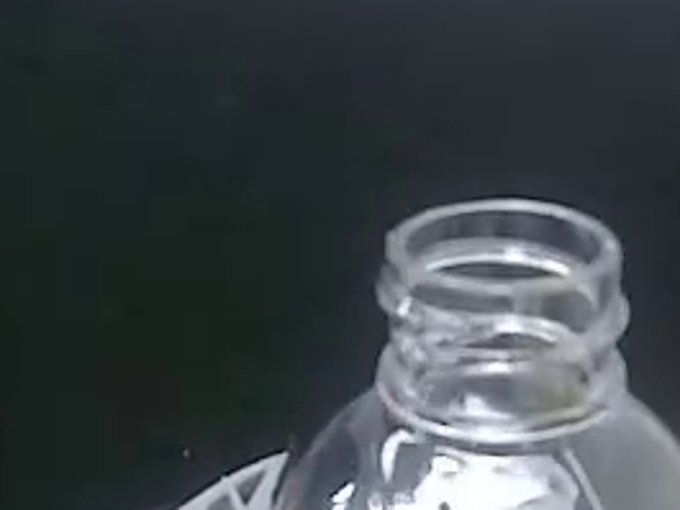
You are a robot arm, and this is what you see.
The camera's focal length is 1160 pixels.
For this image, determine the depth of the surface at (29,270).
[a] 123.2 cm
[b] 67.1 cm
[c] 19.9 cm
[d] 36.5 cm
[d] 36.5 cm

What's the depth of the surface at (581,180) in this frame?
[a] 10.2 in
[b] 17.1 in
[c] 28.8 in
[b] 17.1 in

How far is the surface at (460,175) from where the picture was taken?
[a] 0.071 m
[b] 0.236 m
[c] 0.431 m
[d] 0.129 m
[c] 0.431 m

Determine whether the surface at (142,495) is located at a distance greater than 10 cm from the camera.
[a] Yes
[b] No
[a] Yes

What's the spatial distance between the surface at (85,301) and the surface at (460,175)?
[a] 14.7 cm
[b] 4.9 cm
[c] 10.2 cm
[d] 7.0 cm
[a] 14.7 cm

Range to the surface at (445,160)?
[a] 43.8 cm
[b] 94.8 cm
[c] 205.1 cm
[a] 43.8 cm

